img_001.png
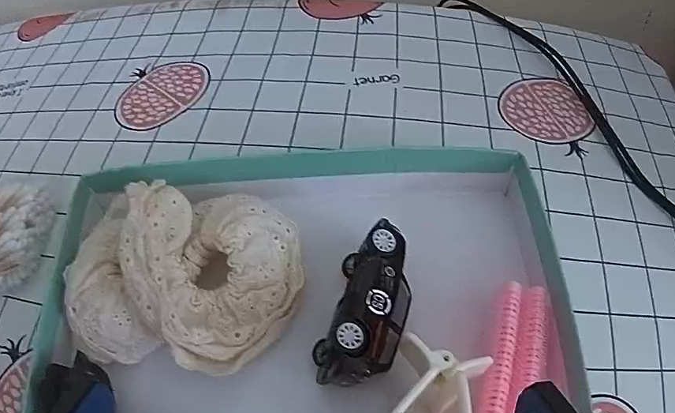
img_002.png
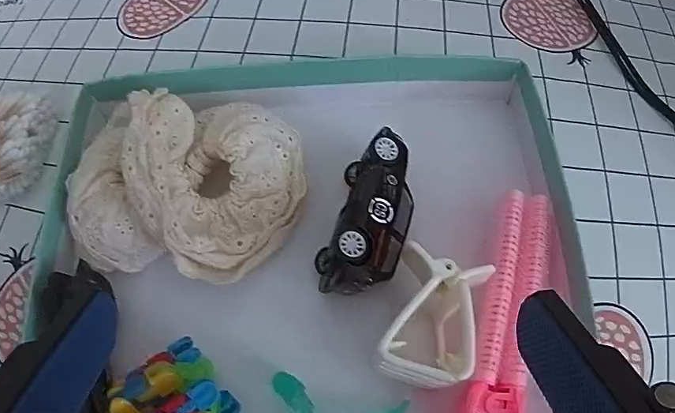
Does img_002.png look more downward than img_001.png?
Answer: yes
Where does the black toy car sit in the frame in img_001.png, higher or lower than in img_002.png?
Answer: lower
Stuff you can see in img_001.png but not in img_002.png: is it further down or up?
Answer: up
